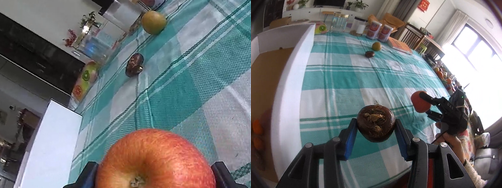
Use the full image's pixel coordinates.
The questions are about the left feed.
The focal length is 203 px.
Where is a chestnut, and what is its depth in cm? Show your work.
Position in the image: (135, 64)
Endpoints: (133, 76), (136, 52)
Span in the image = sqrt((136 - 133)^2 + (76 - 52)^2) = 24 px
True span ≈ 4.2 cm
Depth = focal length * true span / span in the image = 203 * 4.2 / 24 = 35.5 cm
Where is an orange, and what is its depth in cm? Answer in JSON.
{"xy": [153, 22], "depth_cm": 35.5}
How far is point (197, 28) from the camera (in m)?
0.263
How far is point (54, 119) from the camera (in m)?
0.452
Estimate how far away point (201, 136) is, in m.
0.170
